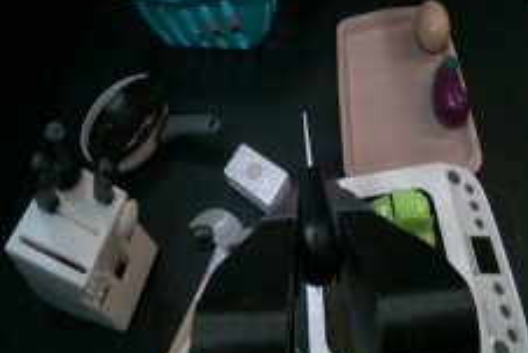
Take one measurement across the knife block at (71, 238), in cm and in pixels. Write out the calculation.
Actual size ≈ 11.8 cm
Edges: (25, 215), (146, 276)
Size in pixels = √((146 − 25)² + (276 − 215)²) = 136 px
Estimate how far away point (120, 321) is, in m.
0.343
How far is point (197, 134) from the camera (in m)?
0.444
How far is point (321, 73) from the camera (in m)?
0.499
